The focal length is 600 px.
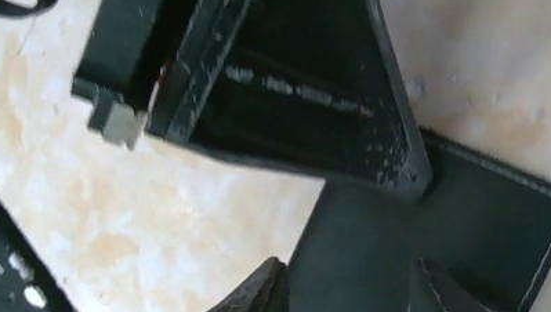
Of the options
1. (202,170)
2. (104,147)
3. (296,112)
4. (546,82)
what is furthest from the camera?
(104,147)

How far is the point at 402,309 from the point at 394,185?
4.9 centimetres

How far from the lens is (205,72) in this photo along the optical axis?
140 mm

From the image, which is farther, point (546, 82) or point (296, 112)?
point (546, 82)

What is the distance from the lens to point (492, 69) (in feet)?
0.66

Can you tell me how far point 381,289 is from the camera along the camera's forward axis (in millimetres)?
204

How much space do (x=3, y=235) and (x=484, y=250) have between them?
0.21m

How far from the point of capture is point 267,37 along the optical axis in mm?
149

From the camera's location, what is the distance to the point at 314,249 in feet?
0.71

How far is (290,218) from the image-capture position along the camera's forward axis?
22.7 centimetres

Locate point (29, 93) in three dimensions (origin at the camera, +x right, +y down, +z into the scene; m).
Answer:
(-0.107, -0.027, 0.286)

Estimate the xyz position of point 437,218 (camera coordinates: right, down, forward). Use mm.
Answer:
(55, 21, 197)

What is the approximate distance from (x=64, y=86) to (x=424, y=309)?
211 millimetres

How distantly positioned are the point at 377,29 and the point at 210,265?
12.8 centimetres

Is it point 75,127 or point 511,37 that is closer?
point 511,37

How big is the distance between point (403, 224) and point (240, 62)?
0.294 ft

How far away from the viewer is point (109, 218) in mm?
261

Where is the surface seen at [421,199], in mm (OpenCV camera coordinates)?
(51, 15, 200)

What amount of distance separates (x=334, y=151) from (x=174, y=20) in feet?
0.19

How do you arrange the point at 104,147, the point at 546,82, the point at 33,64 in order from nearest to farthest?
the point at 546,82 < the point at 104,147 < the point at 33,64

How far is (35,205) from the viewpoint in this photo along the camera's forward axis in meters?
0.28

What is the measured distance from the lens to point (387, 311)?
0.663 feet

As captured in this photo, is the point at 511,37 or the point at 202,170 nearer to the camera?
the point at 511,37
